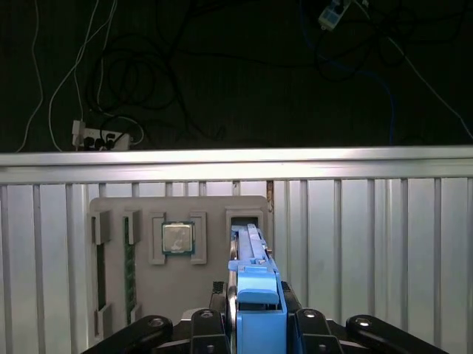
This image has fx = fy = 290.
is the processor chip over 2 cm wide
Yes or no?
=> yes
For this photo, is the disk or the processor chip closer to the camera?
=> the disk
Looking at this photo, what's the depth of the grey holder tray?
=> 33.5 cm
